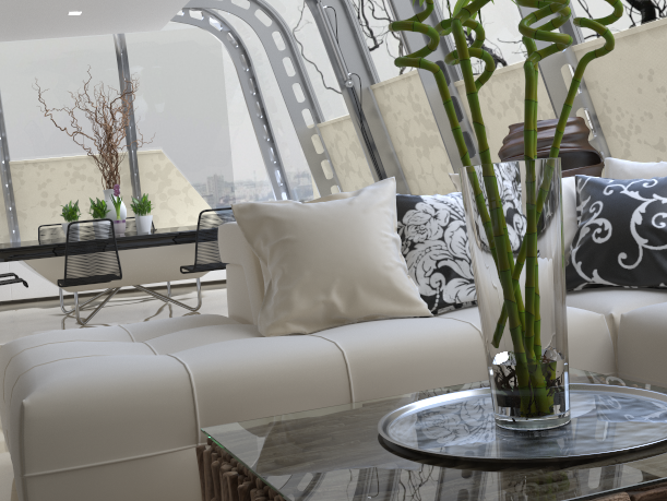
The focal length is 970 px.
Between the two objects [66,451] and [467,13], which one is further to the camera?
[66,451]

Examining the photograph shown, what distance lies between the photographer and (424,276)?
336 cm

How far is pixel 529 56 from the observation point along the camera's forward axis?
6.09 feet

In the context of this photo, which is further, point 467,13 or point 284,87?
point 284,87

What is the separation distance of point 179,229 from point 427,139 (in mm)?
2335

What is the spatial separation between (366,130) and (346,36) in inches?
34.8

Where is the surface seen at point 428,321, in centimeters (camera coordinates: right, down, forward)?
(30, 23, 313)

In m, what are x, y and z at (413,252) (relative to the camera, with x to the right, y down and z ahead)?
(0.28, 0.01, 3.41)

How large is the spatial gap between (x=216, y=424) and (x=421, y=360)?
644mm

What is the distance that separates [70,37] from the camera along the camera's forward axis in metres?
11.2

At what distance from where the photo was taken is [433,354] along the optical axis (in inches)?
115

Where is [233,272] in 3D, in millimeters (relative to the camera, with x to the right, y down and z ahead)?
(-408, 88, 3931)

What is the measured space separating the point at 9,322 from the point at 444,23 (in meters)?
8.17

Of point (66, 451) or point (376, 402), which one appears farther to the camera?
point (66, 451)

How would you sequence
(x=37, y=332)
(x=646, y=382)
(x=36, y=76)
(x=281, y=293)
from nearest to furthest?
(x=646, y=382), (x=281, y=293), (x=37, y=332), (x=36, y=76)

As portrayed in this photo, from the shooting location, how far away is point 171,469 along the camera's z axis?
104 inches

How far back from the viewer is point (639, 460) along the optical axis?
1639 mm

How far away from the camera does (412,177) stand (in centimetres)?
888

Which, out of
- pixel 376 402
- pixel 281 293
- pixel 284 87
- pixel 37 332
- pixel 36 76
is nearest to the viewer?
pixel 376 402

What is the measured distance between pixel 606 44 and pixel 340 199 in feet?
5.62

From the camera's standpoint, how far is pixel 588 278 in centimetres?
348

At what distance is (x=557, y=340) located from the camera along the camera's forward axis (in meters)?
1.89

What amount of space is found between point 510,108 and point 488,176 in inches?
209
